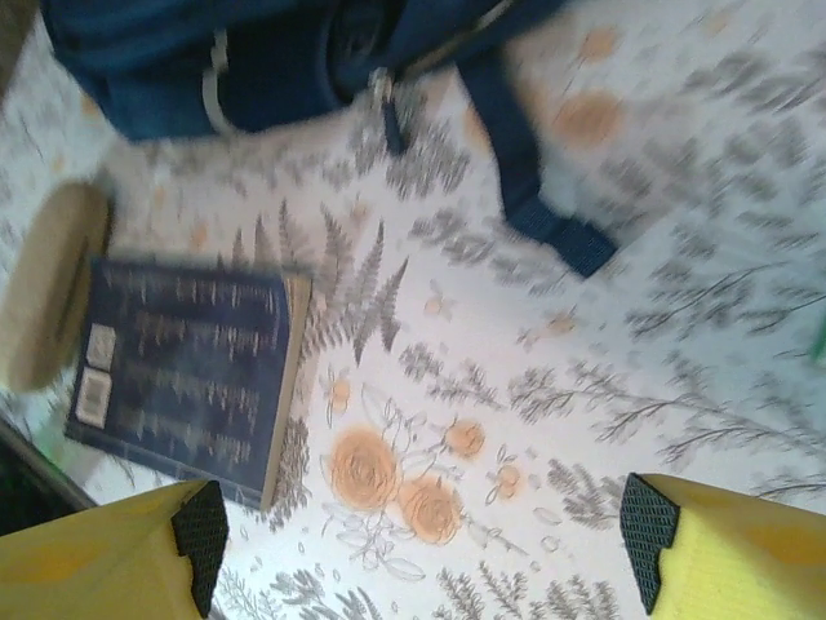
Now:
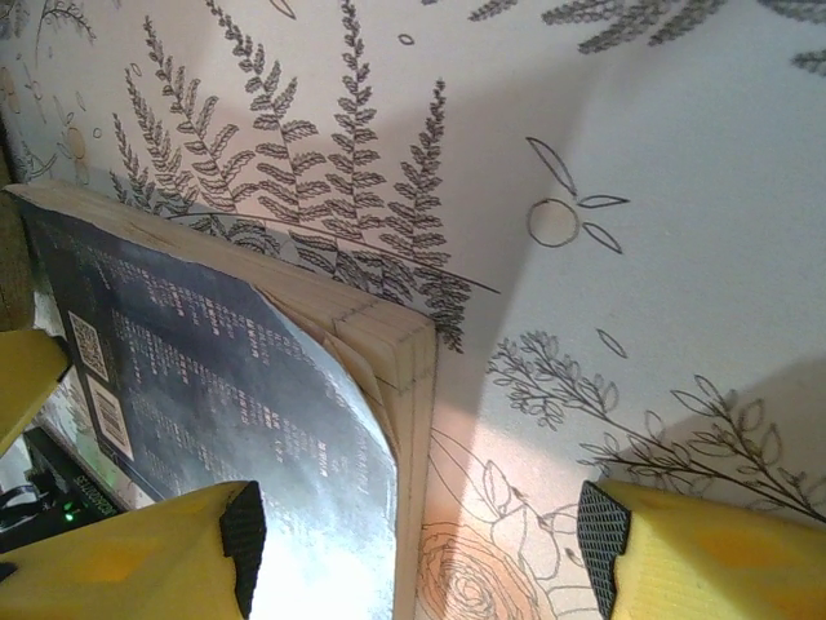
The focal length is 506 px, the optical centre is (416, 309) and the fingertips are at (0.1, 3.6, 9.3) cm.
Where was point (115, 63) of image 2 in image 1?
[253, 210]
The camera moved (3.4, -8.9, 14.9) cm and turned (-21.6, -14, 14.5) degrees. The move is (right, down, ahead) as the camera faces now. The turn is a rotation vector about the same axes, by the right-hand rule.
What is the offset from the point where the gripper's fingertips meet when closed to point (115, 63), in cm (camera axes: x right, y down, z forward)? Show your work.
Match in image 1: (253, 210)
Lens distortion: small
Without the rotation = (253, 210) rotated by (21.6, 14, -14.5) degrees = (322, 34)
Parallax in x = 322 - 115 = 207 px
Pixels from centre = 322 - 416 = -94 px
Depth = (focal length * move right - pixels from centre * move ahead) / parallax = (506 * 3.4 - (-94) * 14.9) / 207 = (1720.4 - (-1400.6)) / 207 = 3121 / 207 = 15.1 cm
Right of the camera = (x - centre x) * depth / focal length = (115 - 416) * 15.1 / 506 = -9.0 cm
Down from the camera = (y - centre y) * depth / focal length = (63 - 309) * 15.1 / 506 = -7.3 cm
From the fingertips = (right, down, depth) - fingertips = (-9.0, -7.3, 15.1) - (0.1, 3.6, 9.3) = (-9.1, -10.9, 5.8) cm
Would the fingertips close on that exact spot? no
